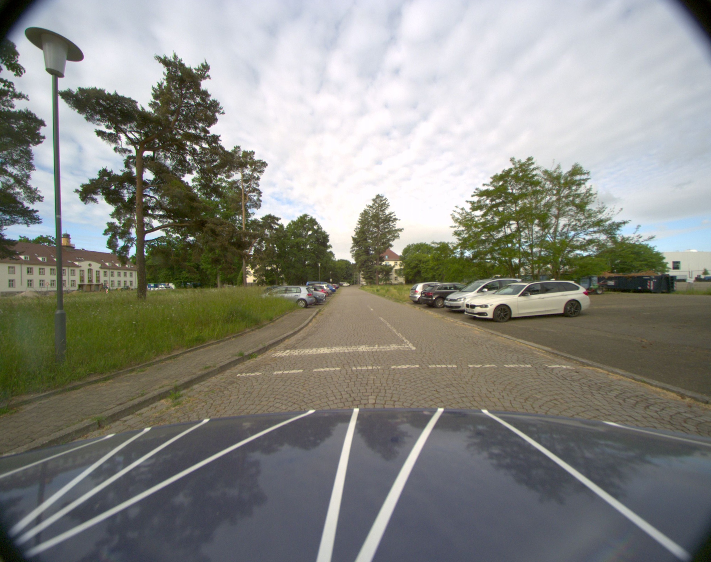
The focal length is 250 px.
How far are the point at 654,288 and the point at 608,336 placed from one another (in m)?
24.2

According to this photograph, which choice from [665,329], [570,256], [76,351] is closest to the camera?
[76,351]

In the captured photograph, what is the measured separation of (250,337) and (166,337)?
7.68ft

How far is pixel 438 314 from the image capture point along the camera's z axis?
13.0 meters

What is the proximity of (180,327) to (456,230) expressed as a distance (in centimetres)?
1973

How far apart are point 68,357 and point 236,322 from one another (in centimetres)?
383

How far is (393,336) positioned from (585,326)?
657cm

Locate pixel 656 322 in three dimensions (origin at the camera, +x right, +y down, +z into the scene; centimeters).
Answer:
(1002, 130, 835)

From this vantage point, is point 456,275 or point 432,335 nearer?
point 432,335

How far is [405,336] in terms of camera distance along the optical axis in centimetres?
777

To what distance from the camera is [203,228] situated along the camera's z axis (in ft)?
53.1

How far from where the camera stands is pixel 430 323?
10338 mm

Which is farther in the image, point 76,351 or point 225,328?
point 225,328

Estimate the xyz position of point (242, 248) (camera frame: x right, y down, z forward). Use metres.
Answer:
(-8.00, -2.45, 17.44)

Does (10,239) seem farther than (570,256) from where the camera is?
Yes

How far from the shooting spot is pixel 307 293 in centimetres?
1611

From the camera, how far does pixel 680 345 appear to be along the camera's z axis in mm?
5848

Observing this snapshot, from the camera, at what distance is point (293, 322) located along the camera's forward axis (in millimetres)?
10504

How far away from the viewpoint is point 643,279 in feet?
73.5

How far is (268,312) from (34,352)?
685 centimetres

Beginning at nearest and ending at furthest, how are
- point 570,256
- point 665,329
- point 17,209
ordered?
point 665,329 → point 570,256 → point 17,209

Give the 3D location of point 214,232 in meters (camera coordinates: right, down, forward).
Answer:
(-9.67, -3.48, 16.91)

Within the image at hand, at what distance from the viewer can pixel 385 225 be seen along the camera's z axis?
78.9 m
